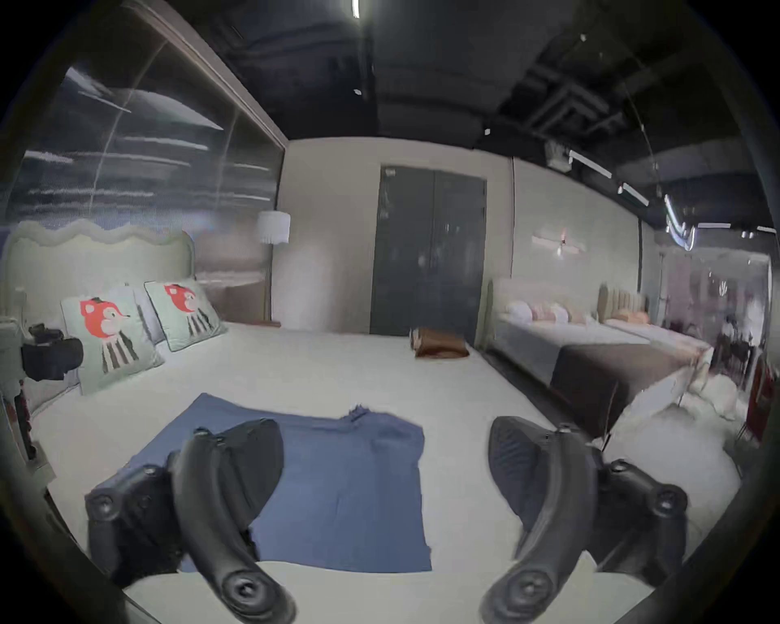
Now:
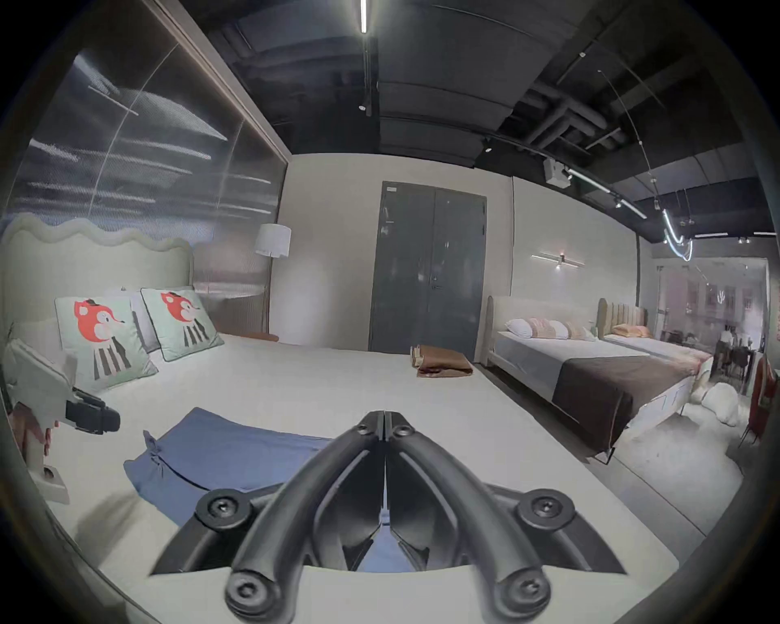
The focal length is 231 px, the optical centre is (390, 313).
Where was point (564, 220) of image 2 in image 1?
[565, 204]
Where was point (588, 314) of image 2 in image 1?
[589, 299]
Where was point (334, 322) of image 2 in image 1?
[335, 306]
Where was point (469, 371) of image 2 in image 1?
[466, 353]
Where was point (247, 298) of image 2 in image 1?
[249, 286]
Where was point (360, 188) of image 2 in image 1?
[359, 173]
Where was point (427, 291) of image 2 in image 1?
[428, 275]
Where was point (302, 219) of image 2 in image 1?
[302, 205]
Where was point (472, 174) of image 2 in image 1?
[471, 156]
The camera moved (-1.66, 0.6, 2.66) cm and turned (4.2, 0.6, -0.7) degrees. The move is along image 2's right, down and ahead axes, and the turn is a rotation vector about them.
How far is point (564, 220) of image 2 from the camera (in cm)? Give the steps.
Same point in image 1: (565, 204)
Lens distortion: too large to triangulate
Depth by eye ≈ 283.8 cm
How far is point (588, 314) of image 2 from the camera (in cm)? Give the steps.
Same point in image 1: (589, 299)
Lens distortion: too large to triangulate
Depth by eye ≈ 292.8 cm
